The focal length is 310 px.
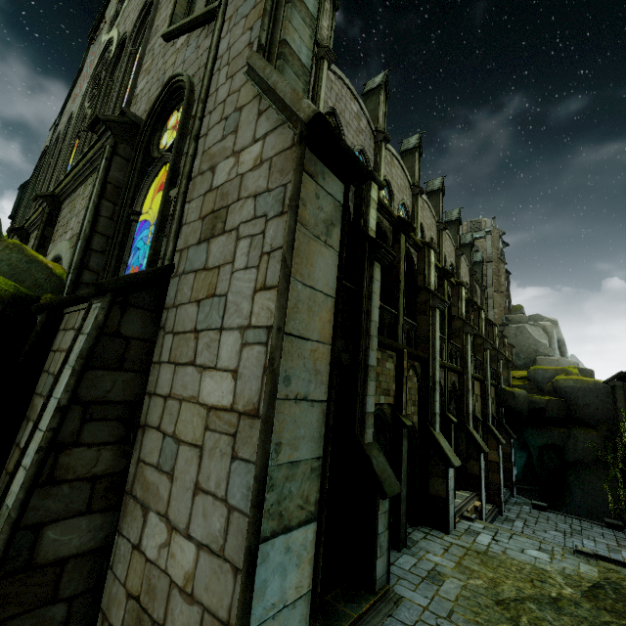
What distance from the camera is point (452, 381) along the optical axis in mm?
17359

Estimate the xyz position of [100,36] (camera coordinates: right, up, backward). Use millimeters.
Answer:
(-12043, 15642, -17719)

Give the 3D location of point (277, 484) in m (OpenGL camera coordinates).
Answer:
(-0.31, -1.49, -2.72)

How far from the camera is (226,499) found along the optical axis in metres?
2.91

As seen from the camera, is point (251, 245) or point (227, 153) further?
point (227, 153)

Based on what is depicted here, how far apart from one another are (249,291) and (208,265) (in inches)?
41.4

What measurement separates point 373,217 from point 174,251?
24.5 ft

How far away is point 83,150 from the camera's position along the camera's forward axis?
39.3 feet

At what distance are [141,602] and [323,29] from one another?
20.4 meters

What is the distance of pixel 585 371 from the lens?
102 ft

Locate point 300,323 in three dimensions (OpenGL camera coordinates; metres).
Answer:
(-0.12, -0.10, -3.13)

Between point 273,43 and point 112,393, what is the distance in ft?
17.5

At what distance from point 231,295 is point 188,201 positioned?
7.62ft

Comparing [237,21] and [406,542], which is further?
[406,542]

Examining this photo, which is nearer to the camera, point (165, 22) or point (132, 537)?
point (132, 537)

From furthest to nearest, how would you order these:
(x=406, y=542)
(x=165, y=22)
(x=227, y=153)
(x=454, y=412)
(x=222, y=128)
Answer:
(x=454, y=412) > (x=406, y=542) > (x=165, y=22) > (x=222, y=128) > (x=227, y=153)

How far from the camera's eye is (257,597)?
2477mm

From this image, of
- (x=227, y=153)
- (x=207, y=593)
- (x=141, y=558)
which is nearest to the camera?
(x=207, y=593)

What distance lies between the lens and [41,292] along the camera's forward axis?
6930 millimetres

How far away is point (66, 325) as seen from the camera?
5.96m

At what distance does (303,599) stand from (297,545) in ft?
1.66

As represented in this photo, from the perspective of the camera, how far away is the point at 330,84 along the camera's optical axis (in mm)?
15422

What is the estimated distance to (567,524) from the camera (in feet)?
65.6
